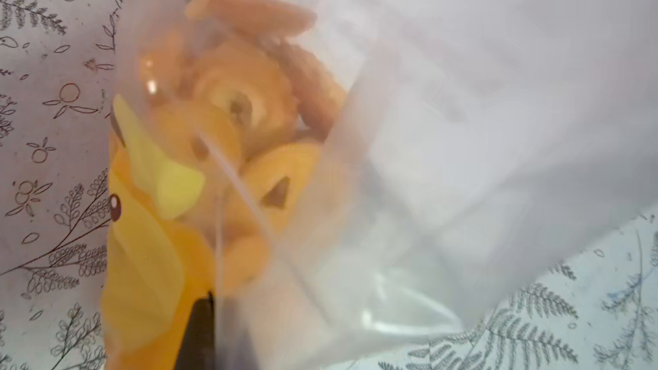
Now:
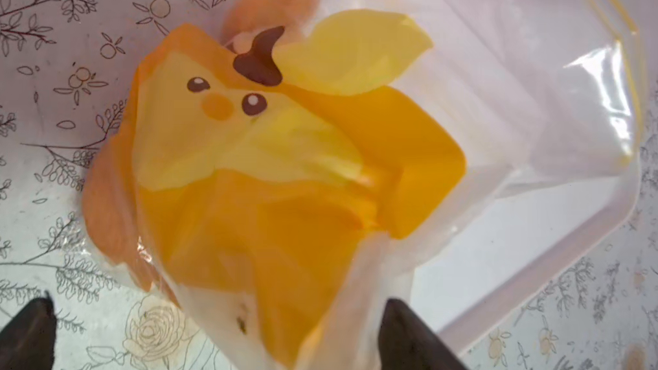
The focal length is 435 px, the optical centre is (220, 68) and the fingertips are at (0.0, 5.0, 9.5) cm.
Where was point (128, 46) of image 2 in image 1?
[56, 142]
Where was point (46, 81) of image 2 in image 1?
out of view
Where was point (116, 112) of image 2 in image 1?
[71, 202]
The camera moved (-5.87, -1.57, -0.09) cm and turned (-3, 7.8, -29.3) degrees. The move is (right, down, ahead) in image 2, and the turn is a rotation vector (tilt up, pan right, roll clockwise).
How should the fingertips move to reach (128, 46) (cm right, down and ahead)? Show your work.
Match in image 1: (56, 142)
Lens distortion: small
With the camera's turn undone = (56, 142) rotated by (3, -7.8, 29.3) degrees = (-24, 13)
Parallax in x = -24 - 128 = -152 px
Pixels from centre = -24 - 220 = -244 px
Depth = (focal length * move right - pixels from centre * move ahead) / parallax = (435 * (-5.87) - (-244) * (-0.09)) / (-152) = (-2553.45 - 21.96) / (-152) = -2575.41 / (-152) = 16.9 cm
Right of the camera = (x - centre x) * depth / focal length = (128 - 220) * 16.9 / 435 = -3.6 cm
Down from the camera = (y - centre y) * depth / focal length = (46 - 68) * 16.9 / 435 = -0.9 cm
From the fingertips = (right, down, depth) - fingertips = (-3.6, -0.9, 16.9) - (0.0, 5.0, 9.5) = (-3.6, -5.9, 7.4) cm
Between the fingers? no
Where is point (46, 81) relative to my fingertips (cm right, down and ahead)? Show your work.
Match in image 1: out of view, so can't triangulate
Depth ~ 16.0 cm
Right of the camera = (x - centre x) * depth / focal length = (46 - 220) * 16.0 / 435 = -6.4 cm
Down from the camera = (y - centre y) * depth / focal length = (81 - 68) * 16.0 / 435 = 0.5 cm
From the fingertips = (right, down, depth) - fingertips = (-6.4, 0.5, 16.0) - (0.0, 5.0, 9.5) = (-6.4, -4.5, 6.5) cm
Between the fingers? no
